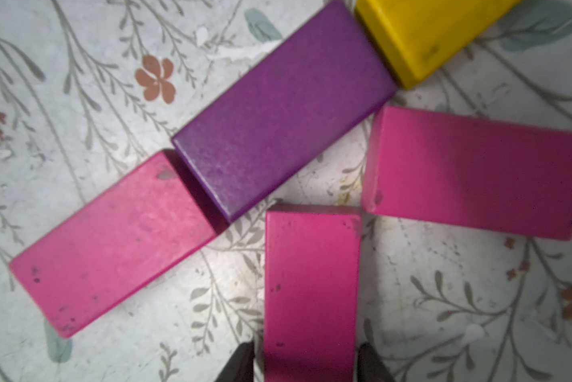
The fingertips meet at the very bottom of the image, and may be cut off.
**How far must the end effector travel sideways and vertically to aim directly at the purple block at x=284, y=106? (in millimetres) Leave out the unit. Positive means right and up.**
[-7, +77]

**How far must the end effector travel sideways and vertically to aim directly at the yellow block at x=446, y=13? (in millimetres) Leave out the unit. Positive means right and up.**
[+36, +98]

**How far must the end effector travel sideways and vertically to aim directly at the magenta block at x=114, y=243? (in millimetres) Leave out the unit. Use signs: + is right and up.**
[-58, +42]

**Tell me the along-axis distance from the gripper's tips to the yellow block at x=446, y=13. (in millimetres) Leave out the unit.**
21

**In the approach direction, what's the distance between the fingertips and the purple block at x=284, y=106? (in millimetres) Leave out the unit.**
16

